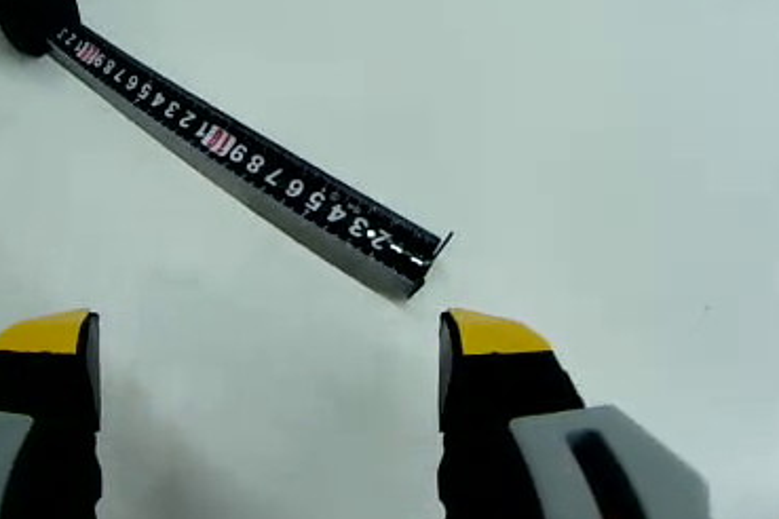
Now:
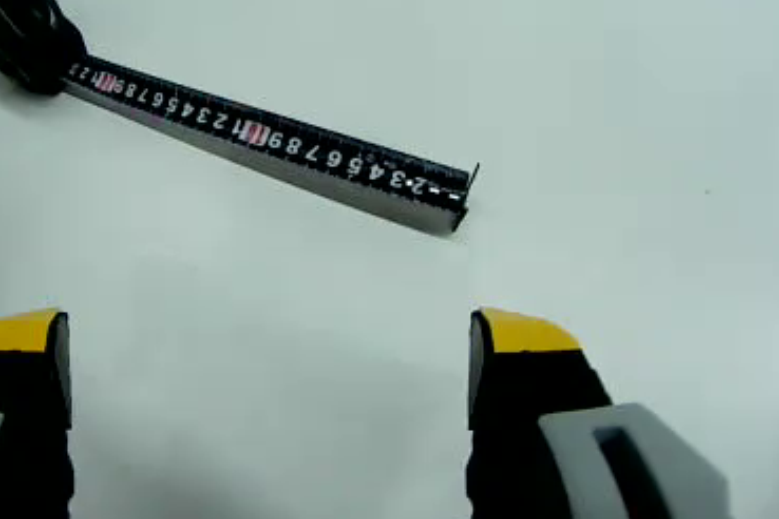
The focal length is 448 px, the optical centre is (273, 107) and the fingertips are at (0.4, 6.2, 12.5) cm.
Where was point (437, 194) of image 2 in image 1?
[398, 254]
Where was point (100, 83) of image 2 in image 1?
[82, 53]
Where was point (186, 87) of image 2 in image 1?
[161, 76]
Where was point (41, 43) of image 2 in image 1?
[29, 1]
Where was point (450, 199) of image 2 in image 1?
[412, 263]
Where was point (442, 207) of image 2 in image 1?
[398, 271]
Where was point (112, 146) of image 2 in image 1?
[83, 121]
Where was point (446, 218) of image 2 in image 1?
[401, 284]
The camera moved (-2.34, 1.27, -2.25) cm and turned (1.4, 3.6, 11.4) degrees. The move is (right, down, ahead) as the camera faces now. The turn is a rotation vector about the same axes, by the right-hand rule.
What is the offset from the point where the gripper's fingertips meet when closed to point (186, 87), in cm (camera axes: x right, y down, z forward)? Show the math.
Same point in image 1: (161, 76)
Lens distortion: small
With the camera's turn undone = (161, 76) rotated by (-1.4, -3.6, -11.4) degrees = (128, 112)
Disparity in x = 128 - 186 = -58 px
Pixels from centre = 128 - 273 = -145 px
Depth = (focal length * move right - pixels from centre * move ahead) / disparity = (448 * (-2.34) - (-145) * (-2.25)) / (-58) = (-1048.32 - 326.25) / (-58) = -1374.57 / (-58) = 23.7 cm
Right of the camera = (x - centre x) * depth / focal length = (186 - 273) * 23.7 / 448 = -4.6 cm
Down from the camera = (y - centre y) * depth / focal length = (87 - 107) * 23.7 / 448 = -1.1 cm
Offset = (right, down, depth) - fingertips = (-4.6, -1.1, 23.7) - (0.4, 6.2, 12.5) = (-5.0, -7.3, 11.2) cm
Is that point where the fingertips would close? no
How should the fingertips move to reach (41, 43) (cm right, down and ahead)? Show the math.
Same point in image 1: (29, 1)
Lens distortion: too large to triangulate
Estimated depth ~ 23.8 cm
Right of the camera ~ -13.8 cm
Down from the camera ~ -3.8 cm
Offset = (right, down, depth) - fingertips = (-13.8, -3.8, 23.8) - (0.4, 6.2, 12.5) = (-14.2, -10.0, 11.3) cm
Is that point where the fingertips would close? no
